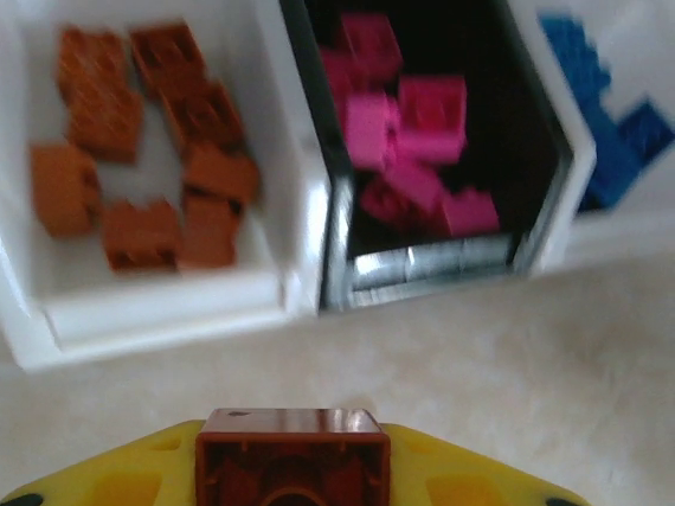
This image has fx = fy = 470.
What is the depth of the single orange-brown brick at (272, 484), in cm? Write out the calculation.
Physical size ≈ 3.0 cm
Edge pixels: (195, 484), (390, 484)
Size in pixels = 390 - 195 = 195 px
Depth = focal length * physical size / size in pixels = 470 * 3.0 / 195 = 7.2 cm
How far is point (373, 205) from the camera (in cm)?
25.7
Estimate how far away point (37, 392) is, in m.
0.199
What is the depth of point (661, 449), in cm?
26.5
